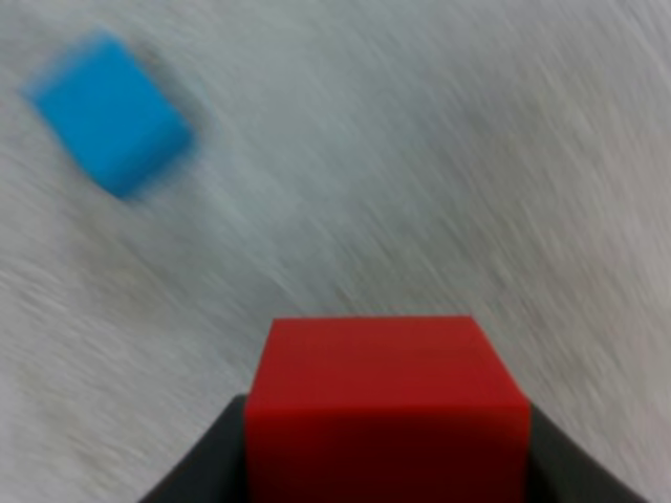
Operator: For this image, determine the depth of the point at (46, 397).
(A) 25.2 centimetres
(B) 16.1 centimetres
(C) 10.3 centimetres
(D) 6.6 centimetres
Robot: A
Operator: Is the blue cube near (110, 110) less than 28 centimetres away from where the picture was taken?
(A) No
(B) Yes
Robot: B
Operator: What's the camera depth reading for the red cube near (387, 402)?
(A) 20.3 centimetres
(B) 43.9 centimetres
(C) 4.3 centimetres
(D) 9.4 centimetres
Robot: D
Operator: How much distance lies between the red cube near (387, 402) and the blue cube near (110, 110), point to point?
(A) 17.2 centimetres
(B) 80.3 centimetres
(C) 8.0 centimetres
(D) 37.1 centimetres
Robot: A
Operator: Say how far the point at (301, 394) is from the point at (423, 486).
(A) 1.0 centimetres
(B) 2.2 centimetres
Robot: B
Operator: Which is nearer to us in this shot, the point at (301, 394) or the point at (246, 153)?
(A) the point at (246, 153)
(B) the point at (301, 394)
Robot: B
Operator: If I drew a straight line from the point at (246, 153) to the point at (392, 205), how long would it be?
(A) 2.9 centimetres
(B) 6.1 centimetres
Robot: B
Operator: For this photo, is the point at (423, 486) or the point at (182, 92) closer to the camera?
(A) the point at (423, 486)
(B) the point at (182, 92)
Robot: A
